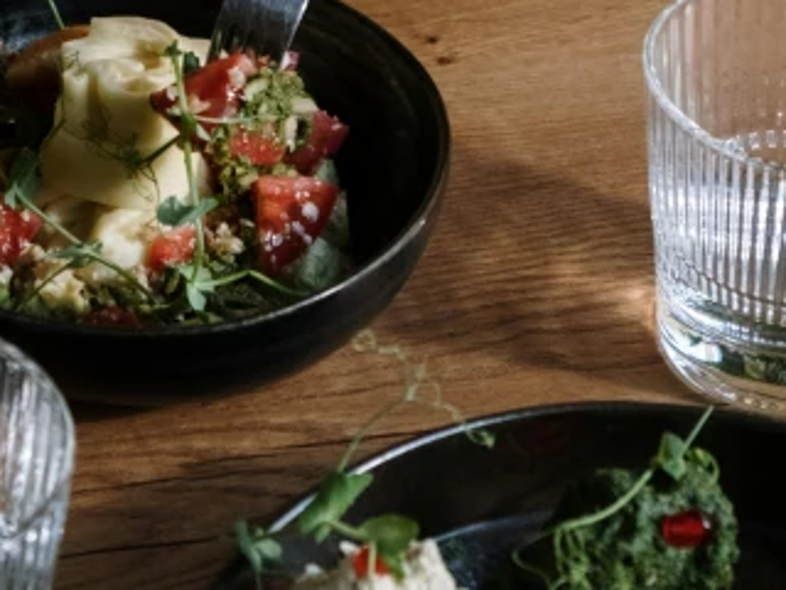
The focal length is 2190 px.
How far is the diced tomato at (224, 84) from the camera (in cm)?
90.0
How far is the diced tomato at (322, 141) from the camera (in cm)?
92.7
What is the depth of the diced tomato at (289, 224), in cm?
88.2
